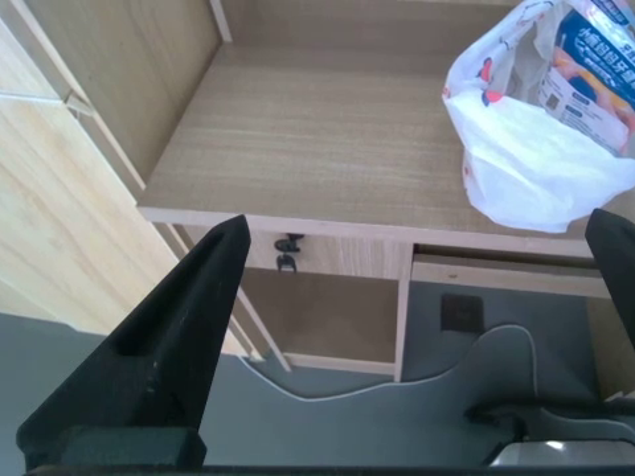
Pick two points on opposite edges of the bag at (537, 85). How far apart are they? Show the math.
Actual span ≈ 23.6 cm
Edge pixels: (490, 30), (626, 189)
Apparent span = √((626 − 490)² + (189 − 30)²) = 209 px
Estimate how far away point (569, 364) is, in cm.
110.3
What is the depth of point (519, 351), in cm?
112.4
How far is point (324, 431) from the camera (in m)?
1.036
